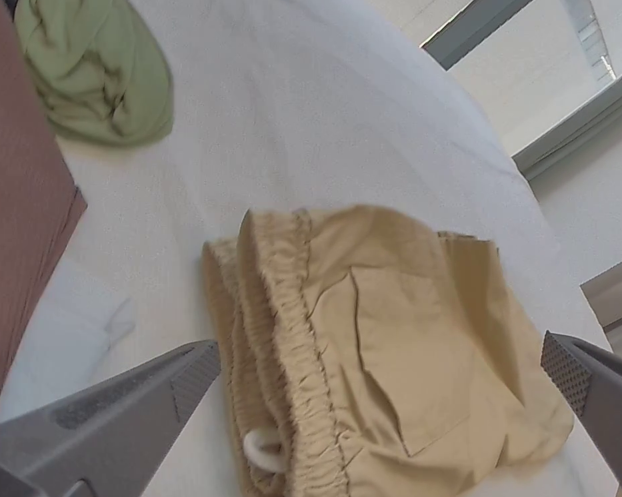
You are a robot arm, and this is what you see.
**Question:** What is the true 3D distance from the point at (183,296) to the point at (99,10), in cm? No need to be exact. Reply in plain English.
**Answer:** Straight-line distance, the point at (183,296) to the point at (99,10): 18cm.

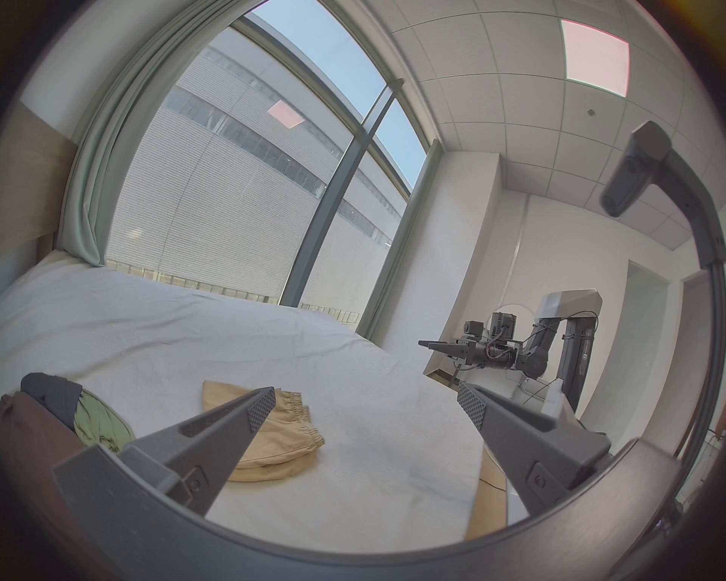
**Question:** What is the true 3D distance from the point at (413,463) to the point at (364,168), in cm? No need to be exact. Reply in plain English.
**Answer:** Straight-line distance, the point at (413,463) to the point at (364,168): 209cm.

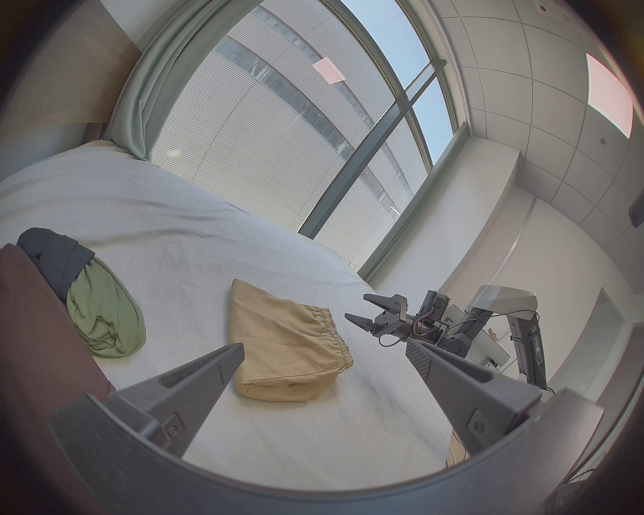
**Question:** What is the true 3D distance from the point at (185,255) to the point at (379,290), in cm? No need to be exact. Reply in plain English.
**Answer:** Straight-line distance, the point at (185,255) to the point at (379,290): 206cm.

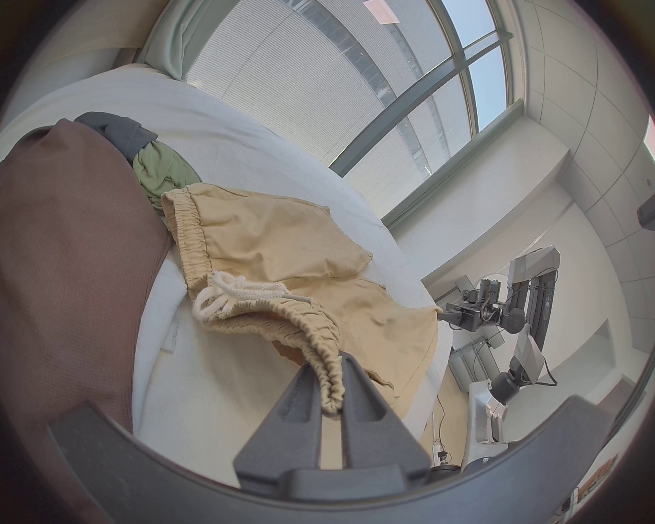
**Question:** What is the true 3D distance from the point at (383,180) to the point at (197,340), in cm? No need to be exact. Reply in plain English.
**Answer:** Straight-line distance, the point at (383,180) to the point at (197,340): 198cm.

